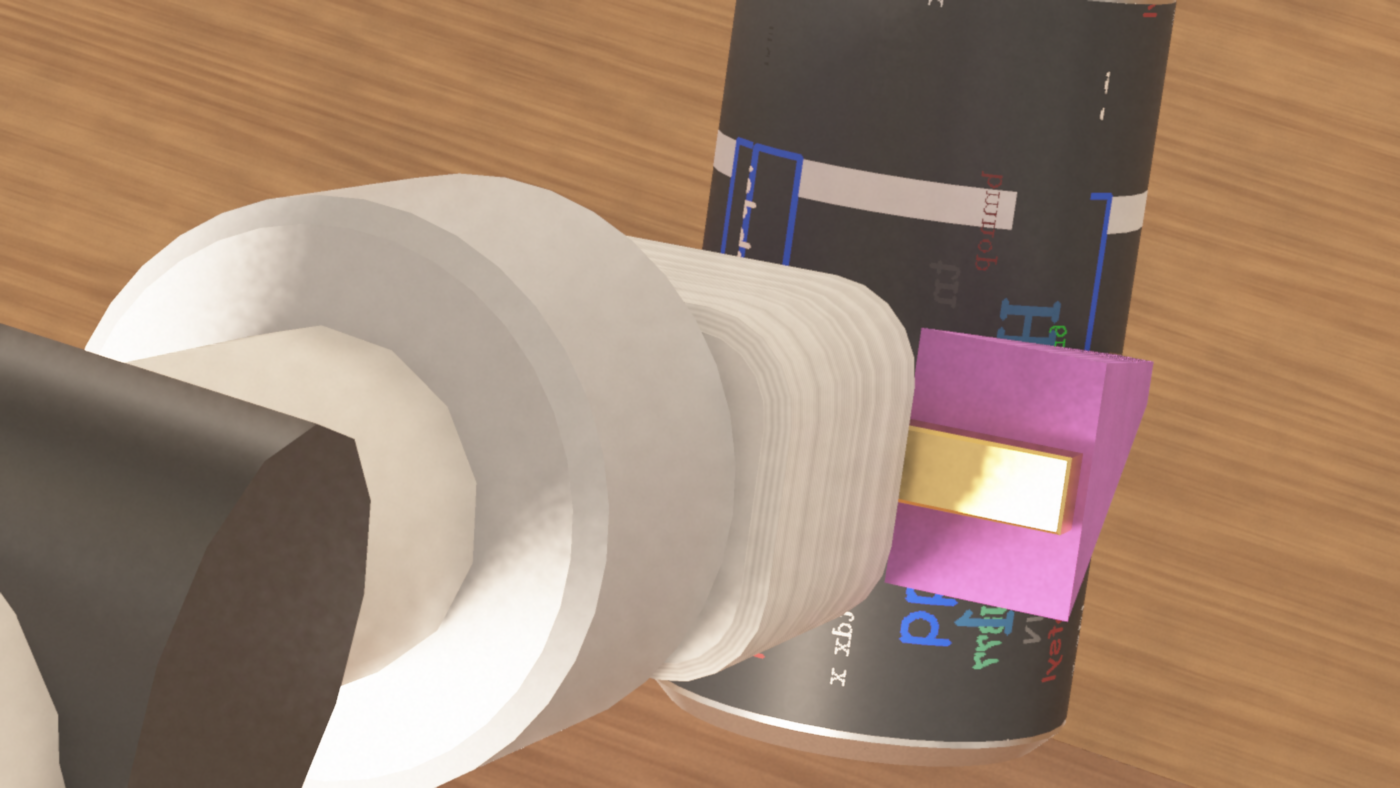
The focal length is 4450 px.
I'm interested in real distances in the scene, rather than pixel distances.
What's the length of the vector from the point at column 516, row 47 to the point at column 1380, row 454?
1.6 feet

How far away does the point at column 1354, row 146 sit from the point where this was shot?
7.2 feet

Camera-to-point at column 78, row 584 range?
1.3 feet

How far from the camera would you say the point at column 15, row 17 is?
7.3 feet

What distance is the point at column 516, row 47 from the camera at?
7.3 feet

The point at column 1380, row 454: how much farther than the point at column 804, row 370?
4.9 feet

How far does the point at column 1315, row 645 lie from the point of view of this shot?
6.4 feet

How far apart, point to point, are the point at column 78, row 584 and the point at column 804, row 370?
0.5 feet

